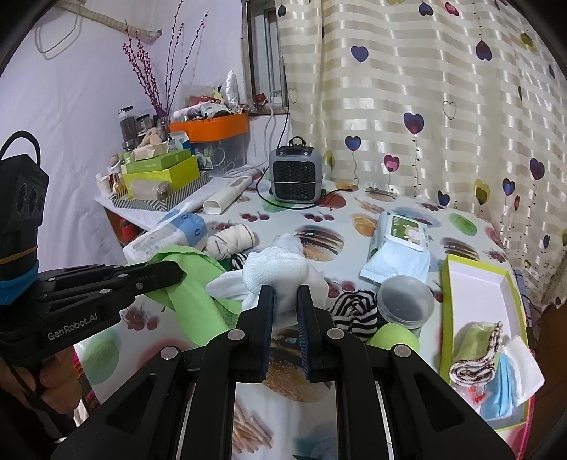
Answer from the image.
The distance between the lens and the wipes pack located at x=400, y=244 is 266mm.
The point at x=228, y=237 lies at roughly 348mm from the camera.
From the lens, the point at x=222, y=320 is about 160mm away.
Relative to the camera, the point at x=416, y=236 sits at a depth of 280mm.
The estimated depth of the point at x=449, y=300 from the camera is 222mm.
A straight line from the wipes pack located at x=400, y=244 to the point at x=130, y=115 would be 1221mm long.
